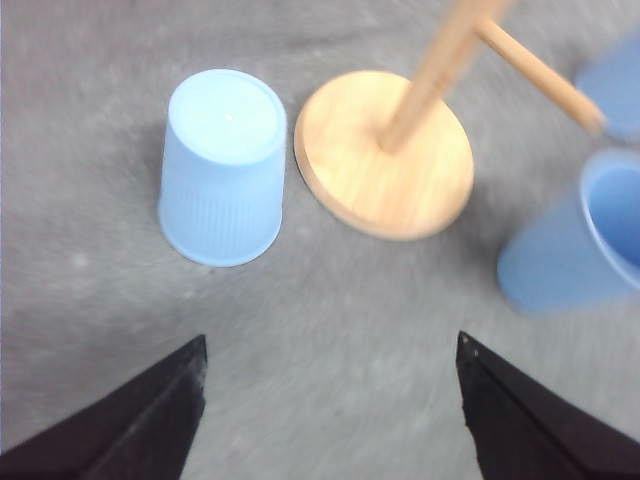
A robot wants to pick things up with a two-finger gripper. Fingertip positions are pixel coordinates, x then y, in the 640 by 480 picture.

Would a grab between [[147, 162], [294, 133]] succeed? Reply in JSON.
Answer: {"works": true}

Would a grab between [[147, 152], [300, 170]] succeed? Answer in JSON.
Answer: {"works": true}

